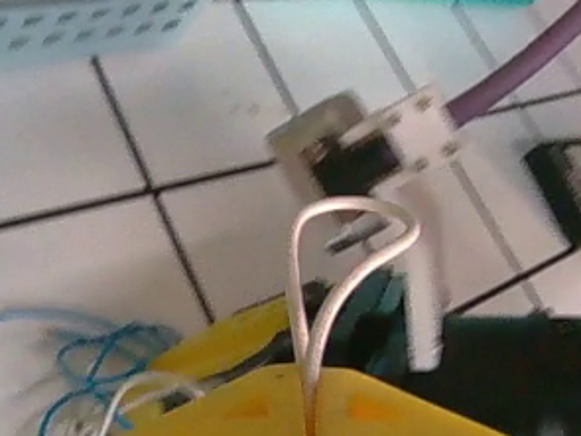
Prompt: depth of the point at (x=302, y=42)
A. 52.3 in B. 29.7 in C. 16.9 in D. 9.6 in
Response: C

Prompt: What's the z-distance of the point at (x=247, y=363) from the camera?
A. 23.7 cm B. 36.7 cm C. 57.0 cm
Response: A

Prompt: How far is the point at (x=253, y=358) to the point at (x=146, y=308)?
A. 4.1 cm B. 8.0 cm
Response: B

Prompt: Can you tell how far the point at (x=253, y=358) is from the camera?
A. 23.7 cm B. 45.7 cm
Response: A

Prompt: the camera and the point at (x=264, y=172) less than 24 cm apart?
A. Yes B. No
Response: B

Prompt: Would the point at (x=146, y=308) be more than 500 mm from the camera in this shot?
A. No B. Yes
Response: A

